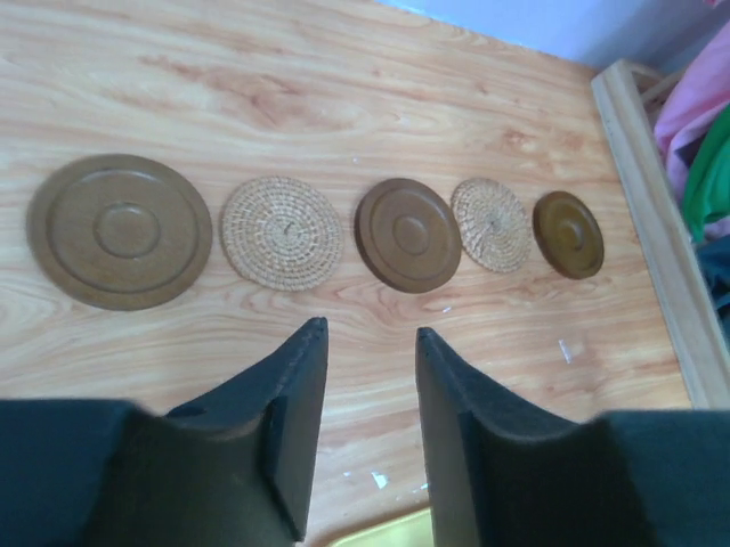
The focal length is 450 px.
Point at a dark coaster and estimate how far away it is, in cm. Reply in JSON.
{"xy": [120, 230], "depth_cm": 29.7}
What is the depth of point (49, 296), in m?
0.273
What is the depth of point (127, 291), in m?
0.286
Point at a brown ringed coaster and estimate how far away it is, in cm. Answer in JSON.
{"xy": [566, 228], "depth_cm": 52.4}
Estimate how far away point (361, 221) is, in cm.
38.5
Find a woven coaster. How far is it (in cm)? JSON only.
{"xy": [280, 227], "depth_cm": 35.4}
